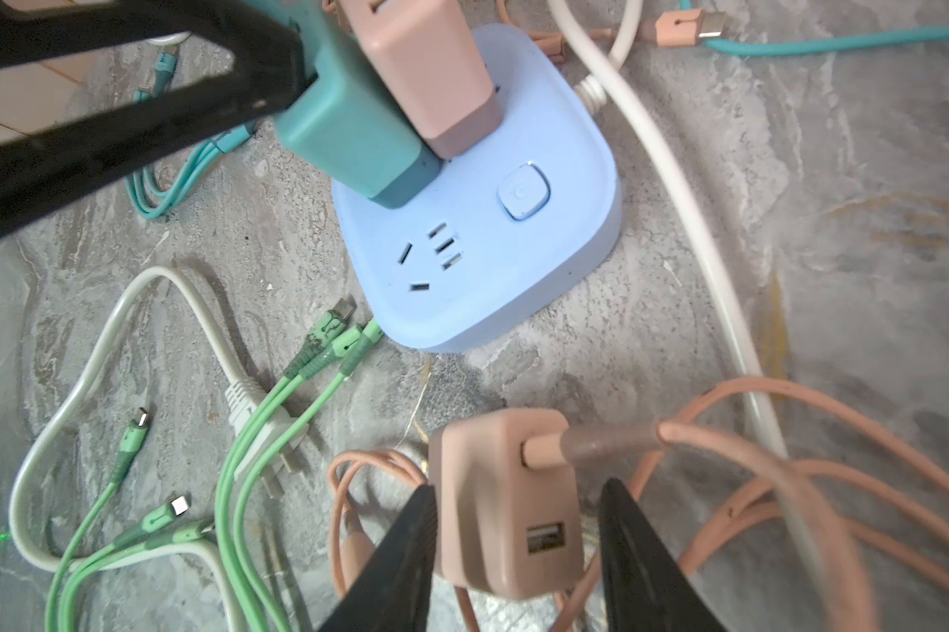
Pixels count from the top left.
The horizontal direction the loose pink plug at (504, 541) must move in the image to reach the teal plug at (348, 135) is left.
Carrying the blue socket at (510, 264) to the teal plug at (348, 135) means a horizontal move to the left in the frame.
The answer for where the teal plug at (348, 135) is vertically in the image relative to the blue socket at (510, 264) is up.
